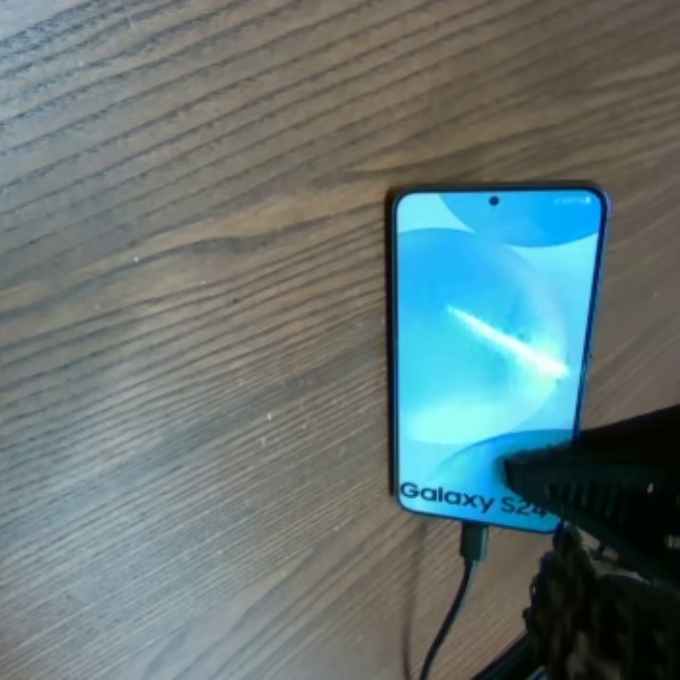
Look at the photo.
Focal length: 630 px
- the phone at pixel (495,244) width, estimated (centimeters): 7.7
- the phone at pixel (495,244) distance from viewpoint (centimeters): 23.8
